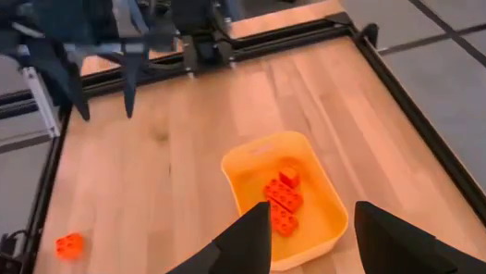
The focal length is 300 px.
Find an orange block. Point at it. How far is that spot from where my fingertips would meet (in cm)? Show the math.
Where the fingertips would meet: pixel (316, 216), depth ≈ 10.9 cm
Orange block: pixel (70, 243), depth ≈ 49.6 cm
Ahead = object depth - fingertip depth = 49.6 - 10.9 = 38.7 cm
Right of the fingertips ≈ -37.5 cm
Down from the fingertips ≈ 11.4 cm
Distance = sqrt(ahead^2 + right^2 + down^2) = sqrt(38.7^2 + (-37.5)^2 + 11.4^2) = 55.1 cm
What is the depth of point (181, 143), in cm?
62.8
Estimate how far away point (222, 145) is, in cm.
61.3
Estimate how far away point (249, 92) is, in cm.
69.9
